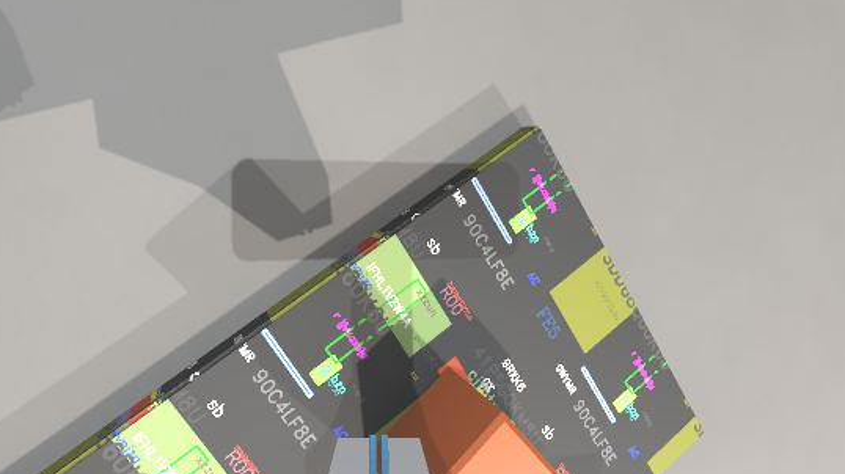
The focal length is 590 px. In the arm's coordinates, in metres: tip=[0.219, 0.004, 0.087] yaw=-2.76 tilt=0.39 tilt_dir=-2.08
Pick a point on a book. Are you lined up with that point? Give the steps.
Book: pixel (357, 368)
Going straight down, the gripper lands at: (329, 375)
Offset right in the picture ~ 0.007 m
Offset up in the picture ~ 0.001 m
Picture right, in the arm's axes = (cos(yaw), sin(yaw)) = (cos(-2.76), sin(-2.76)) = (-0.928, -0.372)
Picture up, in the arm's axes = (-sin(yaw), cos(yaw)) = (0.372, -0.928)
Move = offset right * picture right + offset up * picture up = 0.007 * (-0.928, -0.372) + 0.001 * (0.372, -0.928) = (-0.006, -0.004) m
Goal = tip + move = (0.219, 0.004) + (-0.006, -0.004) = (0.213, 0.000) m
Distance to move = sqrt((-0.006)**2 + (-0.004)**2) = 0.007 m
Lined up (within 0.02 m)? 0.007 < 0.02, so yes
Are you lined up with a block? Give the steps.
Block: pixel (482, 471)
Going straight down, the gripper lands at: (329, 375)
Offset right in the picture ~ 0.028 m
Offset up in the picture ~ -0.014 m
Picture right, in the arm's axes = (cos(yaw), sin(yaw)) = (cos(-2.76), sin(-2.76)) = (-0.928, -0.372)
Picture up, in the arm's axes = (-sin(yaw), cos(yaw)) = (0.372, -0.928)
Move = offset right * picture right + offset up * picture up = 0.028 * (-0.928, -0.372) + (-0.014) * (0.372, -0.928) = (-0.031, 0.003) m
Goal = tip + move = (0.219, 0.004) + (-0.031, 0.003) = (0.188, 0.007) m
Distance to move = sqrt((-0.031)**2 + 0.003**2) = 0.031 m
Lined up (within 0.02 m)? 0.031 >= 0.02, so no
